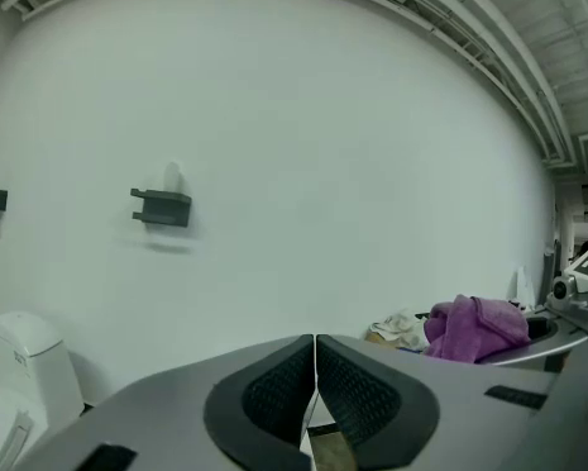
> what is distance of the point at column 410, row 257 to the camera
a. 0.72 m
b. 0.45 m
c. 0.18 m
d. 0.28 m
a
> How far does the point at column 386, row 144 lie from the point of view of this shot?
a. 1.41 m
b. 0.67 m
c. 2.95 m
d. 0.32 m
b
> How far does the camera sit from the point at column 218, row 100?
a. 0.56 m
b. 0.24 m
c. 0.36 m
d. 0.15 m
a
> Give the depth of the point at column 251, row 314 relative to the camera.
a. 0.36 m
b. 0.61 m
b
